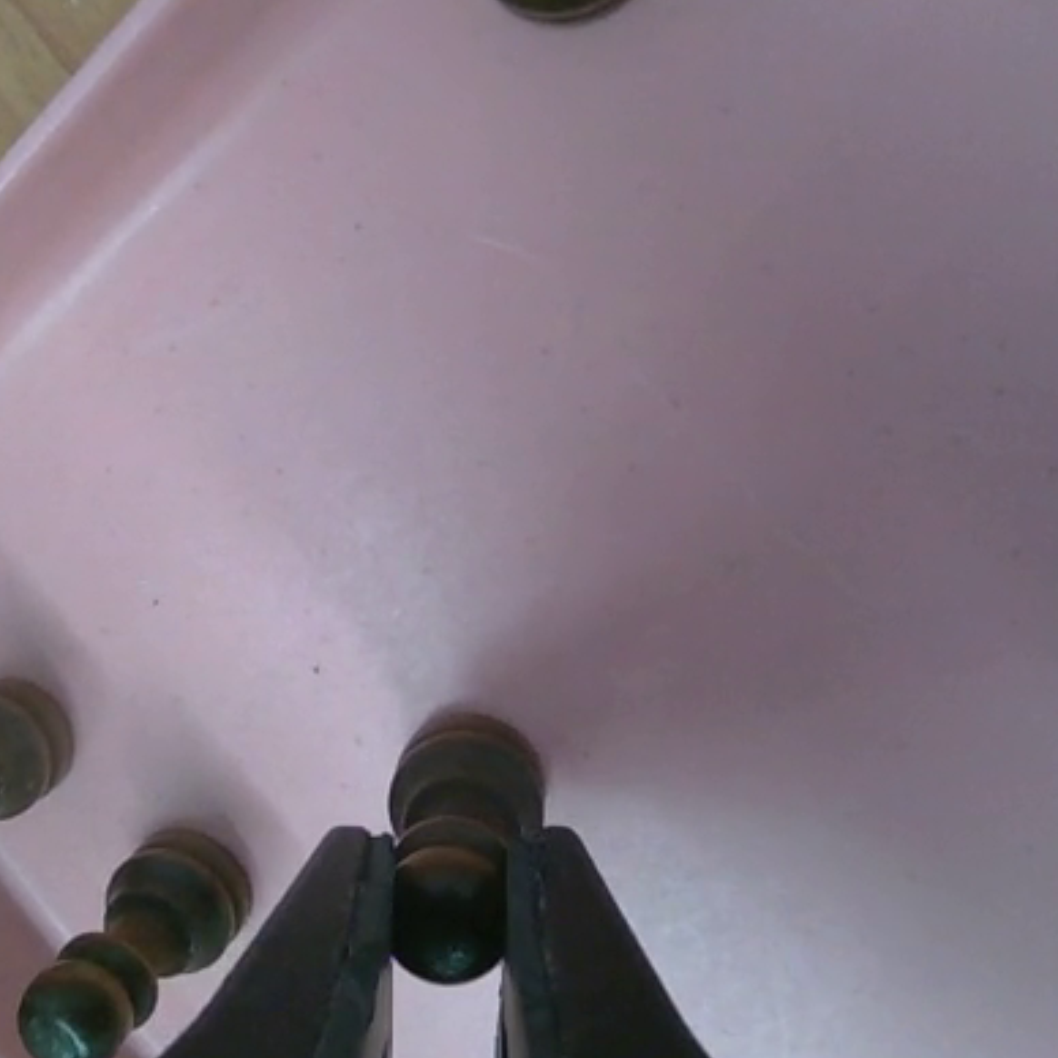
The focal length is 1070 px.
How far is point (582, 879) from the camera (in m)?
0.078
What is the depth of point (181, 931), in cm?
11.4
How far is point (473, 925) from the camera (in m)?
0.088
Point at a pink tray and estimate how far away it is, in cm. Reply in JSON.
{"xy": [764, 380], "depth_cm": 9.5}
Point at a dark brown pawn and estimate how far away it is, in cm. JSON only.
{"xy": [178, 903], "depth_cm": 11.5}
